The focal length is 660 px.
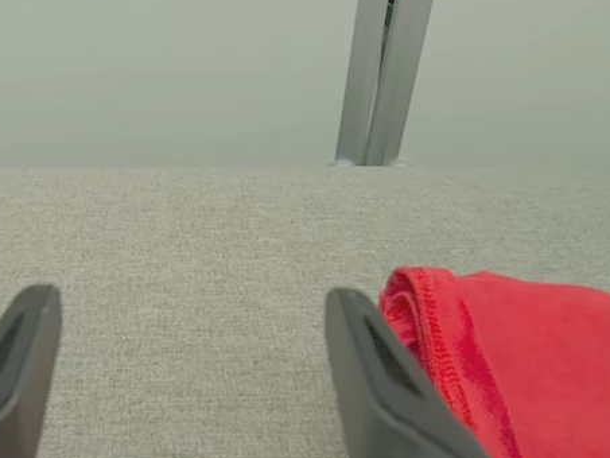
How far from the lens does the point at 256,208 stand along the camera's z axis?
405mm

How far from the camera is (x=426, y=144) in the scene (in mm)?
815

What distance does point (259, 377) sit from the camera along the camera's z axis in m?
0.271

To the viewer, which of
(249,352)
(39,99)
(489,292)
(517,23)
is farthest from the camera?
(517,23)

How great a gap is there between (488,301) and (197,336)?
120 millimetres

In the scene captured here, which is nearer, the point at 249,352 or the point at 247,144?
the point at 249,352

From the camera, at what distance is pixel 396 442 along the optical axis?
8.2cm

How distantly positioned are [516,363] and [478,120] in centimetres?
61.4

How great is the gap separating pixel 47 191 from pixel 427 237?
232 millimetres

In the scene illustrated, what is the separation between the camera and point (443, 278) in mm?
246

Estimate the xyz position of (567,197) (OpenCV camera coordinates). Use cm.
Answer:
(16.5, -1.9, 46.5)

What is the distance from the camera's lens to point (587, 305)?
26.4 centimetres

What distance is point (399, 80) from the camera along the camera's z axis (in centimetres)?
76.8

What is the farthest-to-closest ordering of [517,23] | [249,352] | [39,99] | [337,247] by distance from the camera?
[517,23]
[39,99]
[337,247]
[249,352]

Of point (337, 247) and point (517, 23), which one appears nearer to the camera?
point (337, 247)

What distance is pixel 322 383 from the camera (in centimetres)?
27.3

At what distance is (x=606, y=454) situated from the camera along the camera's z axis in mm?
209

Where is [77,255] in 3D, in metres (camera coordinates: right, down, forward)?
(-0.119, 0.013, 0.335)

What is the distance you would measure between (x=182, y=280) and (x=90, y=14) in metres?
0.453

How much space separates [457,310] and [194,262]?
0.149 meters

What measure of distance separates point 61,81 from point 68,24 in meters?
0.061

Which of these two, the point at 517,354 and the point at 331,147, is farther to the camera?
the point at 331,147

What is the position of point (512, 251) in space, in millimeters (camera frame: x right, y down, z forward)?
(109, 13, 382)
